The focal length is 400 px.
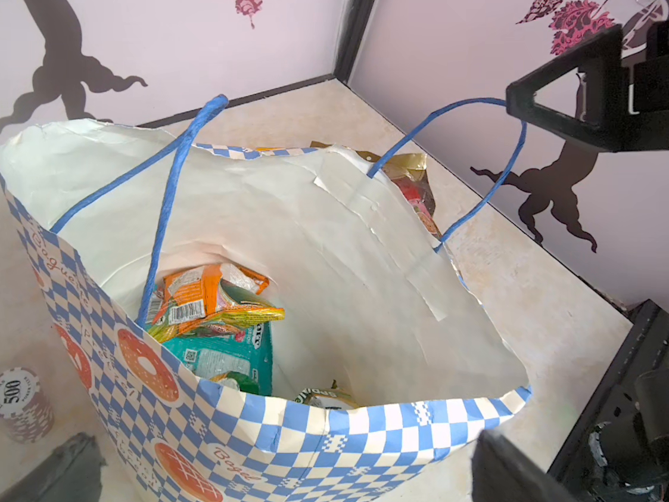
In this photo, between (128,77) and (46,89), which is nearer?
(46,89)

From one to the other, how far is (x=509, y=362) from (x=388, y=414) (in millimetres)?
105

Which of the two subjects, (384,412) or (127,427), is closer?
(384,412)

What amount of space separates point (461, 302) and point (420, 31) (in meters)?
0.679

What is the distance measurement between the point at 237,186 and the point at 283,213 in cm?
6.3

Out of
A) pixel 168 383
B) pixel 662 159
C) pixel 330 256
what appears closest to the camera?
pixel 168 383

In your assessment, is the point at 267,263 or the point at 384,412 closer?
the point at 384,412

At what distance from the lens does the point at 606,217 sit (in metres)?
0.738

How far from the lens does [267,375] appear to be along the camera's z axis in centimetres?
43.9

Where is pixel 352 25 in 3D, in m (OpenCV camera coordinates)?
(0.035, -0.476, 0.892)

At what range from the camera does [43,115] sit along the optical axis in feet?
1.791

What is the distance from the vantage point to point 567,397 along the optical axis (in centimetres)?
57.6

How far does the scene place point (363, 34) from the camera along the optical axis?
2.957ft

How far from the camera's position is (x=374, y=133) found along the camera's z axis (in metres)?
0.825

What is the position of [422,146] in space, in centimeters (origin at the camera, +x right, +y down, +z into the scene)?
(19.0, -22.0, 92.1)

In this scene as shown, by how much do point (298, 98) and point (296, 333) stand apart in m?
0.526

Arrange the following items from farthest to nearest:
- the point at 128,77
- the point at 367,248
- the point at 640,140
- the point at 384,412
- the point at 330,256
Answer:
1. the point at 128,77
2. the point at 330,256
3. the point at 367,248
4. the point at 640,140
5. the point at 384,412

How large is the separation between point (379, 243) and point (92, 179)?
9.26 inches

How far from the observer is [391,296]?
36.9 centimetres

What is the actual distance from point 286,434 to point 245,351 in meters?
0.252

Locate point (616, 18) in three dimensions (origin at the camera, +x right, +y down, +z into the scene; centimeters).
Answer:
(40.0, -31.5, 62.1)

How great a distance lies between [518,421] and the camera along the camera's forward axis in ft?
1.743

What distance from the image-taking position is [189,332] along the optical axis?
389 millimetres
